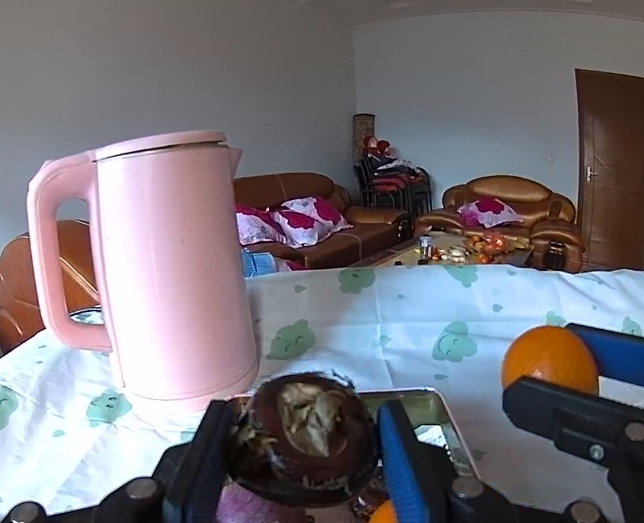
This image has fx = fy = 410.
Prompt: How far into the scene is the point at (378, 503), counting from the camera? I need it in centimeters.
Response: Roughly 18.7 centimeters

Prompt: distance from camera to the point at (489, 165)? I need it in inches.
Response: Roughly 160.6 inches

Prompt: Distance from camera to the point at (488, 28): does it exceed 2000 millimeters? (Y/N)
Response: Y

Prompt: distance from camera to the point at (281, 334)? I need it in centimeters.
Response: Roughly 43.8 centimeters

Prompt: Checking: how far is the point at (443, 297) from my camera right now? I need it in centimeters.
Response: Roughly 46.1 centimeters

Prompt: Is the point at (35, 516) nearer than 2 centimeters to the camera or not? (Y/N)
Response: N

